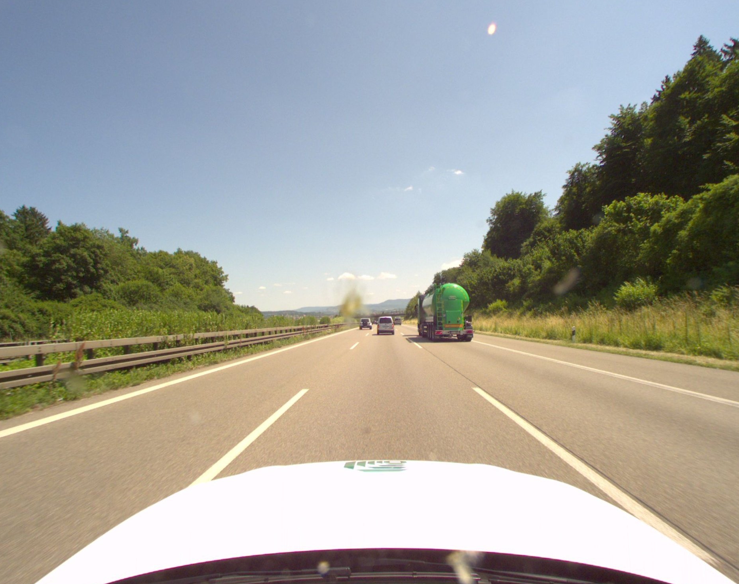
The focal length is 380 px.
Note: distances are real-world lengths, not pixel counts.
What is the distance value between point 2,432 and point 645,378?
39.8 feet

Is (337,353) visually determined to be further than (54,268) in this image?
No

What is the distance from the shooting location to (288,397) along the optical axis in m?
7.41

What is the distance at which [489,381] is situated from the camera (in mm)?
8857

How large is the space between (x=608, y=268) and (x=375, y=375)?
2725 cm

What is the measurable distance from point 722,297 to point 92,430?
70.7 feet

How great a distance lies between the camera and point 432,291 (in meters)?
26.7

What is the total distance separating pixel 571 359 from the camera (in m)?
13.0

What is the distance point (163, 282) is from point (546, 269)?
6840 centimetres

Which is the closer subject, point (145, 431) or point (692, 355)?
point (145, 431)

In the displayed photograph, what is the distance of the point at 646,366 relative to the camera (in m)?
10.9

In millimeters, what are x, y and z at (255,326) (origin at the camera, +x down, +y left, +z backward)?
(1945, 6248, -21039)

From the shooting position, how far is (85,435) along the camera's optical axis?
509 centimetres

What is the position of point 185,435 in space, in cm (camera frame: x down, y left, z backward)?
(190, 246, -504)

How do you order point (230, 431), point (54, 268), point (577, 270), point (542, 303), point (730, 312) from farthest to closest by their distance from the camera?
point (54, 268), point (542, 303), point (577, 270), point (730, 312), point (230, 431)

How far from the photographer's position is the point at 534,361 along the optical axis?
12.9 m

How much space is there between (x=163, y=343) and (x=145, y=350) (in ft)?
3.07

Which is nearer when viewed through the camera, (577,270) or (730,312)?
(730,312)

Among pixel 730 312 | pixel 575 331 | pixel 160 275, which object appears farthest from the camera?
pixel 160 275

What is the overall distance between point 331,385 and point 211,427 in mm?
3593

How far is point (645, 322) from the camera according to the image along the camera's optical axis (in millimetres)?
18509

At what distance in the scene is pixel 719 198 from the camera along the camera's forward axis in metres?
19.7

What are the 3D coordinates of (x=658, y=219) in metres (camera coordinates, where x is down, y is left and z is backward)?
(-4.52, -18.65, -25.07)
